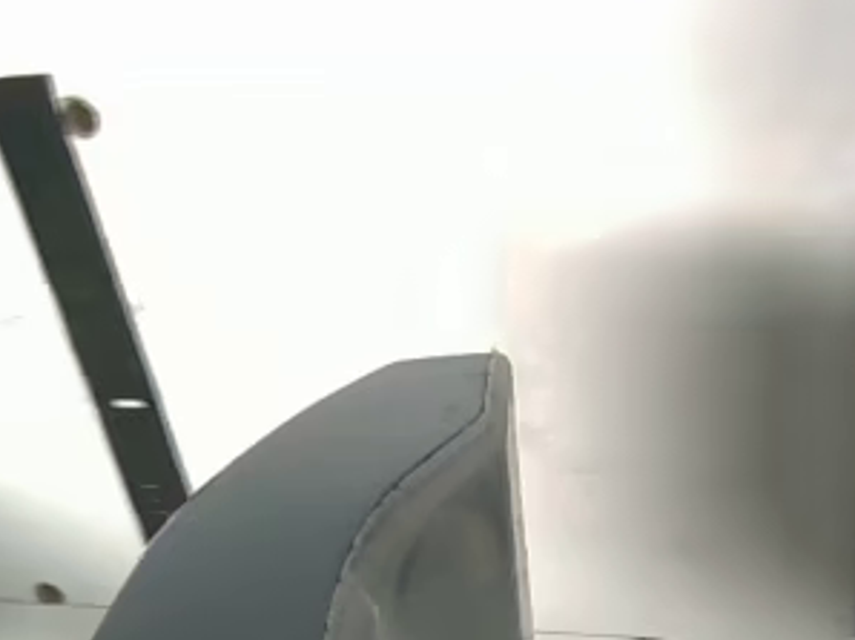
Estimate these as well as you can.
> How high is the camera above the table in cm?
21.8 cm.
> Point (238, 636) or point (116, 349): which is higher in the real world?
Point (238, 636).
